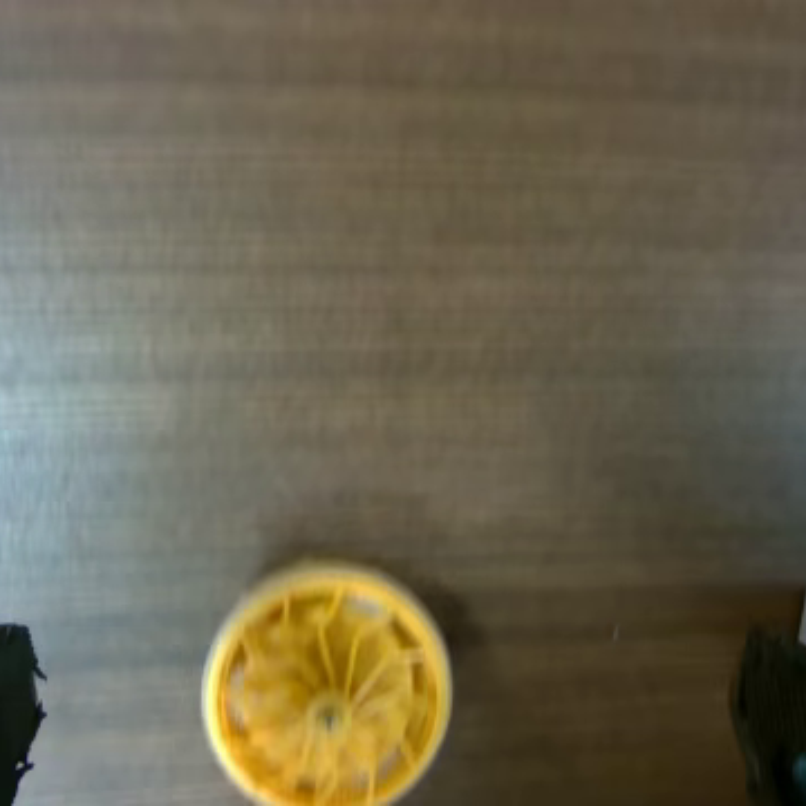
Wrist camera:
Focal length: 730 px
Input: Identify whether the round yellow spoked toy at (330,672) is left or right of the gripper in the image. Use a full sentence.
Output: Aligning the TCP with the round yellow spoked toy at (330,672) requires a shift to the left.
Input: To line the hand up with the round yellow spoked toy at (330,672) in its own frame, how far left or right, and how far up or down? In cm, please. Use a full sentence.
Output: The alignment correction needed for the round yellow spoked toy at (330,672) in the tool frame is 1.1 cm to the left and 4.2 cm down.
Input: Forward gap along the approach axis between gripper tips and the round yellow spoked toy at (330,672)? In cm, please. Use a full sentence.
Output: Along the gripper's pointing direction, the round yellow spoked toy at (330,672) lies ahead of the fingertips by 3.8 cm.
